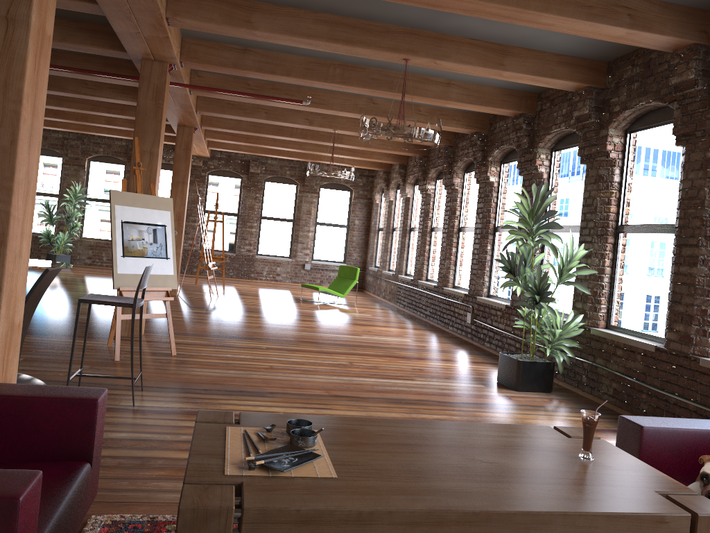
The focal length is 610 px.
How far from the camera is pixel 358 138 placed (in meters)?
11.8

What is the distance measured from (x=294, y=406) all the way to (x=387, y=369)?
6.38ft

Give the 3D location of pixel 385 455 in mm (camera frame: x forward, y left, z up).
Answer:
(2202, -111, -779)

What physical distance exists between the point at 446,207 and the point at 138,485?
838 centimetres

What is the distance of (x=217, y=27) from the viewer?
5.61m

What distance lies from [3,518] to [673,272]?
5.04 m

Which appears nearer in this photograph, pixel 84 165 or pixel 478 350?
pixel 478 350

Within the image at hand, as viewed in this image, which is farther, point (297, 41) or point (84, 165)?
point (84, 165)

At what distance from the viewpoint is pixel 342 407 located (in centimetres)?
482

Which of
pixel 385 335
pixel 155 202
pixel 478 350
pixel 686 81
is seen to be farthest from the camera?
pixel 385 335

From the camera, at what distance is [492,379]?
6.49 meters

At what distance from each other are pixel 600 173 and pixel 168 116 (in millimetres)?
7024

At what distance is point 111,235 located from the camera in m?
5.79

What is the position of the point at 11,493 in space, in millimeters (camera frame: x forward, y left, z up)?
(1520, 850, -632)

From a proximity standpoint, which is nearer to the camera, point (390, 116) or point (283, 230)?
point (390, 116)

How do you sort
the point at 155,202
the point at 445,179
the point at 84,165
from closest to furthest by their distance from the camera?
the point at 155,202 → the point at 445,179 → the point at 84,165

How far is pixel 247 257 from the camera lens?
53.0 ft

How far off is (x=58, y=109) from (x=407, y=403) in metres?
8.93

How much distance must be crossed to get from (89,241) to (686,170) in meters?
14.0

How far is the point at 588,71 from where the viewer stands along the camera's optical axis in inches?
245

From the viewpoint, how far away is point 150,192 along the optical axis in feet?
22.4

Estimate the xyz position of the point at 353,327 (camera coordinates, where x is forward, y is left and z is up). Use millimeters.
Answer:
(9362, 26, -1368)

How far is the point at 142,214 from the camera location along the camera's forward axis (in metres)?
6.08
